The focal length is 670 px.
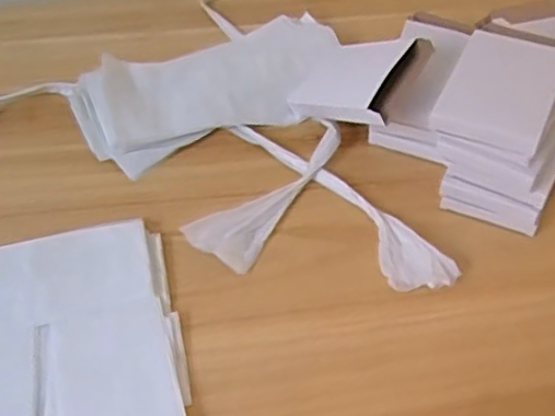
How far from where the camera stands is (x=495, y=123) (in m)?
0.533

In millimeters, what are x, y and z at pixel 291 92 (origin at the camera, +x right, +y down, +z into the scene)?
(15, -118, 688)

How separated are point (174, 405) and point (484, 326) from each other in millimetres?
243

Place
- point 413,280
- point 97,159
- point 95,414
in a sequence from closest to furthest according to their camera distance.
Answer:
1. point 95,414
2. point 413,280
3. point 97,159

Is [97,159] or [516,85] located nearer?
[516,85]

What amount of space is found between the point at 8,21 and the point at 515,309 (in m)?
0.682

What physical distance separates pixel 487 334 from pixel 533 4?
474 mm

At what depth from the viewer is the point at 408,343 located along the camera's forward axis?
1.704 ft

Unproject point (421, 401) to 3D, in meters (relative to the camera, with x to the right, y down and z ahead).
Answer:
(0.107, 0.143, 0.492)

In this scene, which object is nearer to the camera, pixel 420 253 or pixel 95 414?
pixel 95 414

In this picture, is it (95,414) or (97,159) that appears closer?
(95,414)

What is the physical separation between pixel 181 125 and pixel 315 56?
0.514 feet

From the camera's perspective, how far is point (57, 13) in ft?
2.801

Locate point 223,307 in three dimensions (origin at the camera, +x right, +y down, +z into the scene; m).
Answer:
(-0.043, 0.081, 0.553)

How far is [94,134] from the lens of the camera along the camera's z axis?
668mm

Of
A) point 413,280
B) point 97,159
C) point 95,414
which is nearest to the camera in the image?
point 95,414

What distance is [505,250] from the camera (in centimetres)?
57.1

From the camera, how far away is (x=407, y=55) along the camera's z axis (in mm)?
609

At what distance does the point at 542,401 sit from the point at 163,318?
0.293m

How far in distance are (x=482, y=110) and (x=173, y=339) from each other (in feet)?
1.003

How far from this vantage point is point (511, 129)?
0.531 m

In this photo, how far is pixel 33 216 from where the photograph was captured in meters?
0.629

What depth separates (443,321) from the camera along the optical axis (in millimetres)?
527
